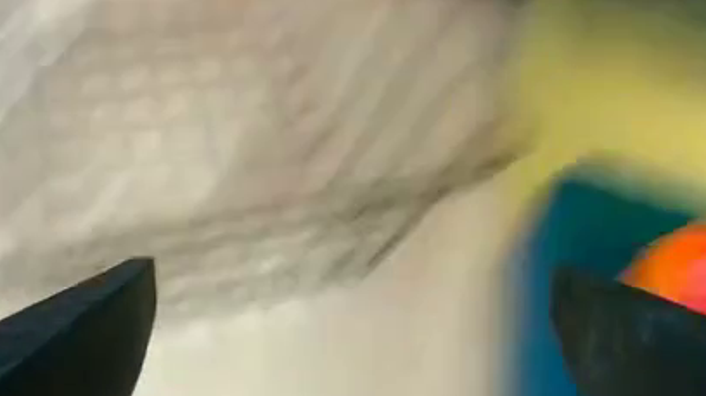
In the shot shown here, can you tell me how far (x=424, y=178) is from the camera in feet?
1.179

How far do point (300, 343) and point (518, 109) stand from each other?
23.5cm

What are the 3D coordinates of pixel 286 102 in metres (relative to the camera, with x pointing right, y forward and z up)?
(-0.045, 0.371, 0.063)

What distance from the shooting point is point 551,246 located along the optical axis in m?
0.332

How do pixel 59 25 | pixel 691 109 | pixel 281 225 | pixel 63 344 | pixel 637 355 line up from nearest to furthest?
1. pixel 63 344
2. pixel 637 355
3. pixel 281 225
4. pixel 59 25
5. pixel 691 109

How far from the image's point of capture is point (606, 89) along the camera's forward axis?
1.437ft

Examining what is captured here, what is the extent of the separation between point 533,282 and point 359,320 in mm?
100

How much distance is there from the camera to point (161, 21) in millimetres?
388

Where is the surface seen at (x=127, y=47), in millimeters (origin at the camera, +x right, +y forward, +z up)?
(-155, 370, 103)

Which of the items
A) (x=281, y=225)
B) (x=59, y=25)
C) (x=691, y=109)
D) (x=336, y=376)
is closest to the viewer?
(x=336, y=376)

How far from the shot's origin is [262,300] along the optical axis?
294 mm

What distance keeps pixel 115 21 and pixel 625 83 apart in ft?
1.259

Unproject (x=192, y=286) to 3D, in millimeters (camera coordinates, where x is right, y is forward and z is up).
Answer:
(-85, 290, -47)

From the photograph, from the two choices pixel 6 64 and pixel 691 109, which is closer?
pixel 6 64

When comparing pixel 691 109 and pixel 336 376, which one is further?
pixel 691 109

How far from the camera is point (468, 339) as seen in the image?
30.7cm

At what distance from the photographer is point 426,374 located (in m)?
0.292

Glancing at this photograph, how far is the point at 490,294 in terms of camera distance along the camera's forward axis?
0.324 m

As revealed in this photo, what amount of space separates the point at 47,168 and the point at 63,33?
0.374ft

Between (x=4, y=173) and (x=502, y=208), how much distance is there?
0.976ft

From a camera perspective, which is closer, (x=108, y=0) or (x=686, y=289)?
(x=686, y=289)

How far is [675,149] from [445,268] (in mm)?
212

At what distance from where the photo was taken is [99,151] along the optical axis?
1.055ft
